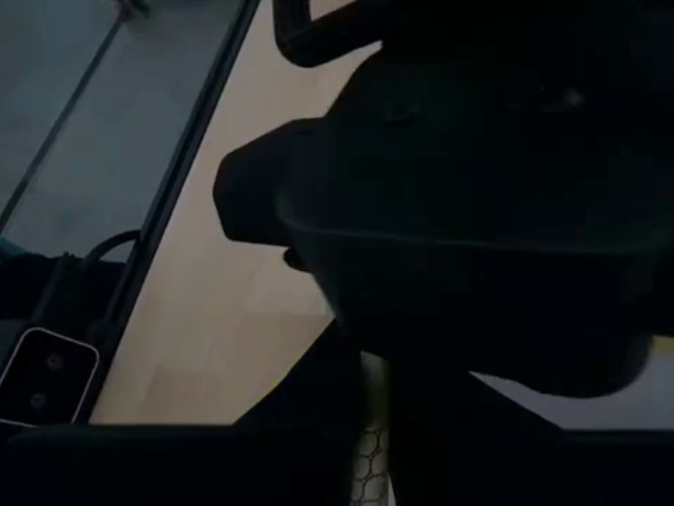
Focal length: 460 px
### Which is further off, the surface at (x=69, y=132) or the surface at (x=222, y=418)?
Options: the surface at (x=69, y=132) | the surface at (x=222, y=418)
the surface at (x=69, y=132)

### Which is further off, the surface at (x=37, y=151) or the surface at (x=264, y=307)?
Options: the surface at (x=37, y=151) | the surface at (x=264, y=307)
the surface at (x=37, y=151)

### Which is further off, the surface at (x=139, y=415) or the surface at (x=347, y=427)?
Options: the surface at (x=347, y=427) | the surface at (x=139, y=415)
the surface at (x=139, y=415)

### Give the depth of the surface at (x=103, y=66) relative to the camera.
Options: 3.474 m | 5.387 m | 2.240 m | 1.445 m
2.240 m

